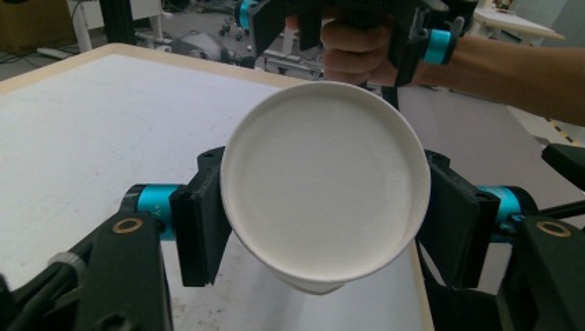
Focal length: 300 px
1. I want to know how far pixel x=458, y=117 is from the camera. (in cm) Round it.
I'd say 217 cm.
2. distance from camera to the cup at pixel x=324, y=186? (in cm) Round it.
Approximately 8 cm.
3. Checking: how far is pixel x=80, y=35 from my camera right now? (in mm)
1779 mm or so.
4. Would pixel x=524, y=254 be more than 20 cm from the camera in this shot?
no
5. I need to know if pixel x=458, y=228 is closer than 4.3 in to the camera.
yes
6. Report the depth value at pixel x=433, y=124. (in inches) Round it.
The depth is 79 in.
